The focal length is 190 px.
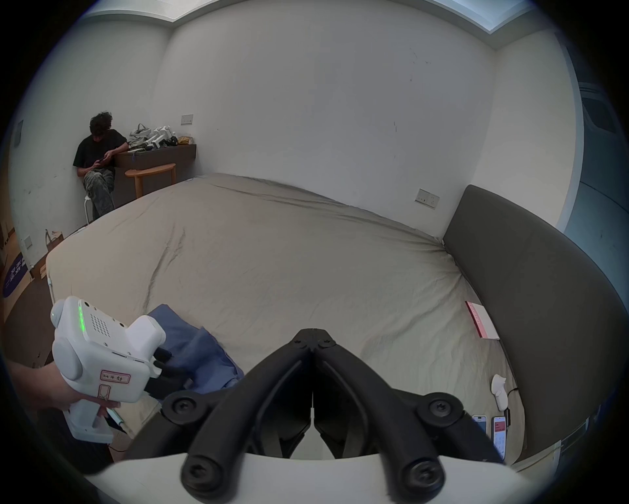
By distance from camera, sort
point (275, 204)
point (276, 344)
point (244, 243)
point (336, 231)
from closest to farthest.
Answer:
point (276, 344) → point (244, 243) → point (336, 231) → point (275, 204)

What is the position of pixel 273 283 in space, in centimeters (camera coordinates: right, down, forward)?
(-11.8, 8.8, 52.1)

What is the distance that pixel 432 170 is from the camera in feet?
3.375

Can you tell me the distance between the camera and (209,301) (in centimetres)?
41.1

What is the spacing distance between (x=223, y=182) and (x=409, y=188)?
1316 mm

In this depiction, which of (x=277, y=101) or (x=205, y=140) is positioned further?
(x=205, y=140)

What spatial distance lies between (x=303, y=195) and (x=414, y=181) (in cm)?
78.4

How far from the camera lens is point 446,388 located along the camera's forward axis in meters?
0.312

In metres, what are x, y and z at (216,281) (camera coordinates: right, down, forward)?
(-0.275, 0.080, 0.469)

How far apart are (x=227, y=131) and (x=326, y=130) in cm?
82.2

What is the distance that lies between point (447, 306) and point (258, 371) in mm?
774

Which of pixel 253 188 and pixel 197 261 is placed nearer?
pixel 197 261

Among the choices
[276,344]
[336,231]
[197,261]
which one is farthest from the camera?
[336,231]

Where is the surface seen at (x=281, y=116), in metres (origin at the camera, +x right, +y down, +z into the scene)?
(-0.237, -0.965, 1.086)

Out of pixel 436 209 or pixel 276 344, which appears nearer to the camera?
pixel 276 344

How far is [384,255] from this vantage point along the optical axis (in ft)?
2.630

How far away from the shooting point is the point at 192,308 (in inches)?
14.86

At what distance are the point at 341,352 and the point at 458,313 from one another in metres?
0.764

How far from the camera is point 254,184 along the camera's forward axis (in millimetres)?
1233

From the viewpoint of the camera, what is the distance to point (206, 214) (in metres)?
0.767

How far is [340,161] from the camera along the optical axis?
3.835 ft

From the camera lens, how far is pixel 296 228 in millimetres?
827

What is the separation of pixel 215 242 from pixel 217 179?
2.862 feet
